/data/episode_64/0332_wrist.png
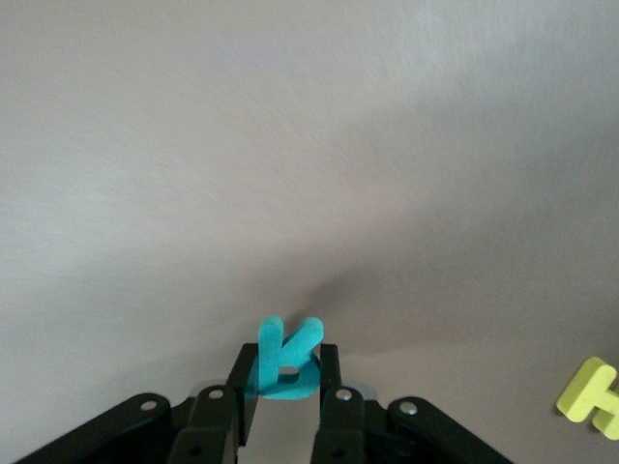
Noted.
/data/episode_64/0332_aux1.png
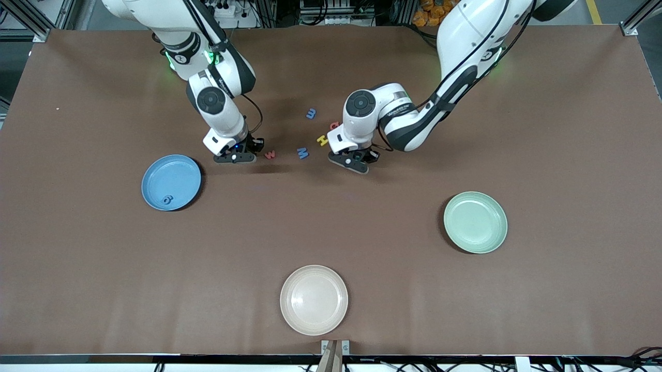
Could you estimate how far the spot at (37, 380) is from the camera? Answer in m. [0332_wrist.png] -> 0.186m, roughly.
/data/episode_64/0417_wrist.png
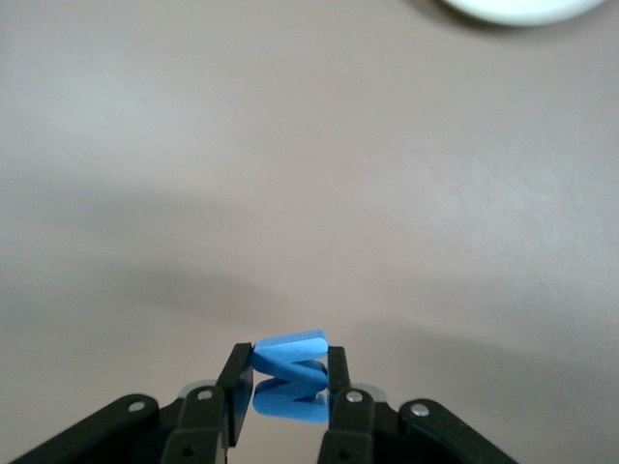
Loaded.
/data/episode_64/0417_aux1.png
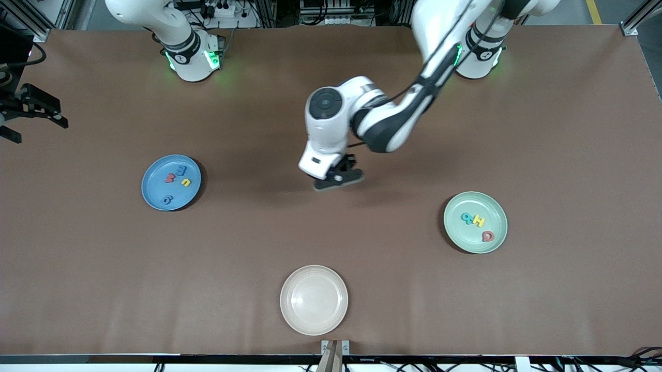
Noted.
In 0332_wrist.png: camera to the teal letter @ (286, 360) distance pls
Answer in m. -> I'd estimate 0.148m.
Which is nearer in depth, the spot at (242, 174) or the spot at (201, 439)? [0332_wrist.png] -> The spot at (201, 439).
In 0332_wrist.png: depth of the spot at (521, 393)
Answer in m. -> 0.181m, roughly.
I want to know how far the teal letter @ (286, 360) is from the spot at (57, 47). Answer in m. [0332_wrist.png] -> Looks like 0.161m.
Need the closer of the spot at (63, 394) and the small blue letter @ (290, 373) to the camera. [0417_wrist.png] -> It looks like the small blue letter @ (290, 373) is nearer.
